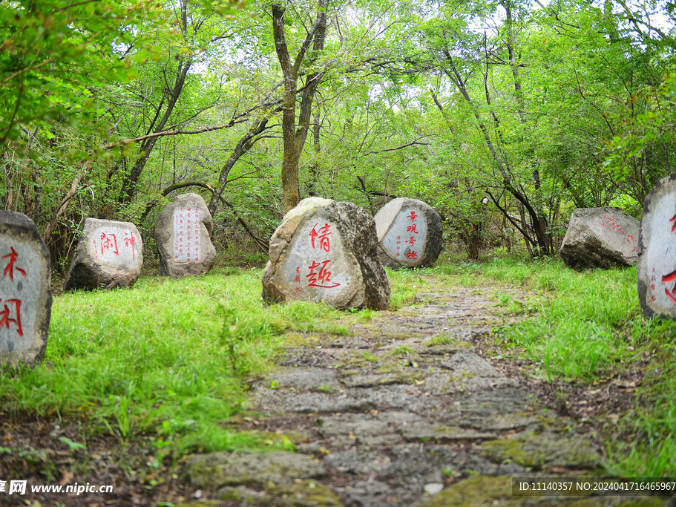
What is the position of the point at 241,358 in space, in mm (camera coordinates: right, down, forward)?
(-778, 850, 3804)

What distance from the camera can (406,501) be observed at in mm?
2109

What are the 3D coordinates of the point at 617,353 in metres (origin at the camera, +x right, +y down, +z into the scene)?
(2.19, 0.78, 3.70)

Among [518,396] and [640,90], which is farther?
[640,90]

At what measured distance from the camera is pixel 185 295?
23.1ft

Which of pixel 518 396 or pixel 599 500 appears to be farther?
pixel 518 396

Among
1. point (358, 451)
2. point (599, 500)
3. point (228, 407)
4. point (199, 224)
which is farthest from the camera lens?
point (199, 224)

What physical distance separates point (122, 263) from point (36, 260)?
15.5 feet

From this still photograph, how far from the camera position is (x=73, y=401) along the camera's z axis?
296 cm

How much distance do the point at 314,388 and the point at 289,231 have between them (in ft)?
10.4

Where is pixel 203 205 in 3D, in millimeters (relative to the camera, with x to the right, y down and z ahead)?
(-3075, -1088, 10793)

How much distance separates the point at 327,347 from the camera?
14.7 feet

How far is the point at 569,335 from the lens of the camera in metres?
4.18

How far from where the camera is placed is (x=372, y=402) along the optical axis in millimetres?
3183

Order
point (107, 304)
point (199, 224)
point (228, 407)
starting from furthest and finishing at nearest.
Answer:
point (199, 224), point (107, 304), point (228, 407)

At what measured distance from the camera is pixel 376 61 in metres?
11.2

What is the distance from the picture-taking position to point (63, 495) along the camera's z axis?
2.19m

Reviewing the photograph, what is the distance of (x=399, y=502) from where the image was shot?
210 centimetres

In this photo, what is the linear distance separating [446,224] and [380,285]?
7.47 meters

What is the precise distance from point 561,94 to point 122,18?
8287 mm

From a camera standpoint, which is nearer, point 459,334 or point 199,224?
point 459,334

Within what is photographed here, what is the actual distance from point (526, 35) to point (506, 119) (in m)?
2.36

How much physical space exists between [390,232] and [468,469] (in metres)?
9.52
